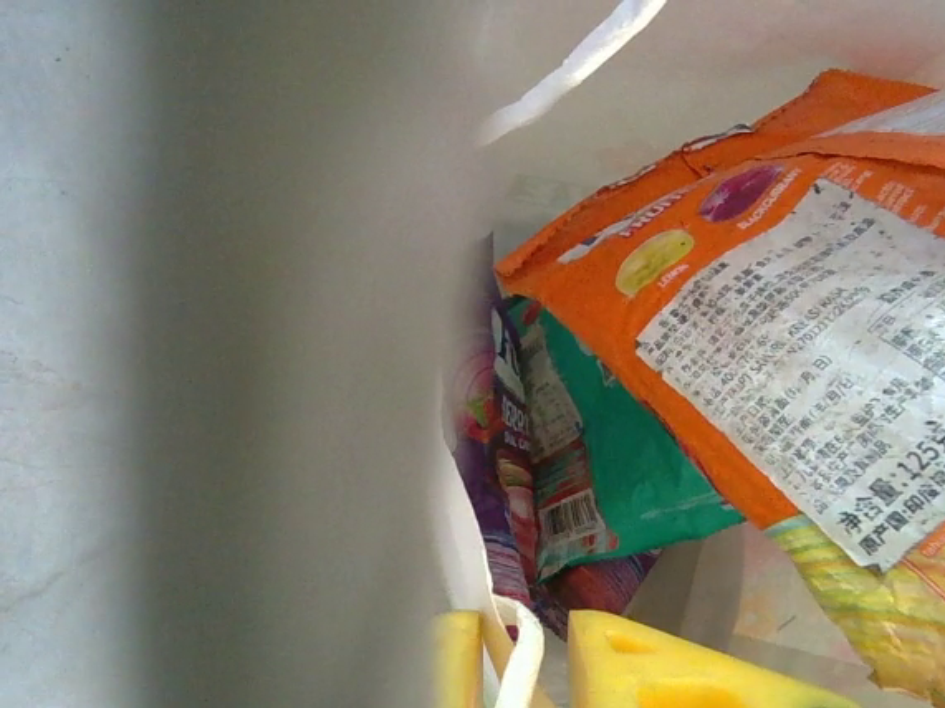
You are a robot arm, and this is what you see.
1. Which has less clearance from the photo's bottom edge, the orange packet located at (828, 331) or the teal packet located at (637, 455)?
the teal packet
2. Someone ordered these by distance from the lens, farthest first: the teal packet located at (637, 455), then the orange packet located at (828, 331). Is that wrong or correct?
correct
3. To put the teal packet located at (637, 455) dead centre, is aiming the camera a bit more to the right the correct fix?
yes
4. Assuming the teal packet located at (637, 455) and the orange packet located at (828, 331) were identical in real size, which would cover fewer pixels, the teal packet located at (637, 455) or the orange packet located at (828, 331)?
the teal packet
